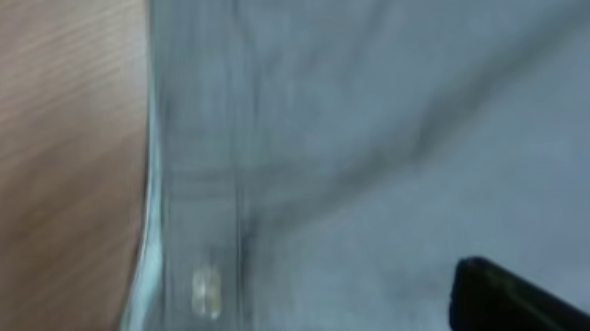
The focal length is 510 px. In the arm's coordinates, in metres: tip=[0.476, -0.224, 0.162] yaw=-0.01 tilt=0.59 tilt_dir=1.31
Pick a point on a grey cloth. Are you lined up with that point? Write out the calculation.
Grey cloth: pixel (436, 24)
Going straight down, the gripper lands at: (165, 195)
Error right in the image ≈ 0.154 m
Error up in the image ≈ 0.098 m
Image right, in the arm's axes = (cos(yaw), sin(yaw)) = (cos(-0.01), sin(-0.01)) = (1.000, -0.010)
Image up, in the arm's axes = (-sin(yaw), cos(yaw)) = (0.010, 1.000)
Move = error right × image right + error up × image up = 0.154 × (1.000, -0.010) + 0.098 × (0.010, 1.000) = (0.155, 0.096) m
Target = tip + move = (0.476, -0.224) + (0.155, 0.096) = (0.631, -0.128) m
Distance to move = √(0.155² + 0.096²) = 0.182 m
Lined up (within 0.02 m)? 0.182 ≥ 0.02, so no
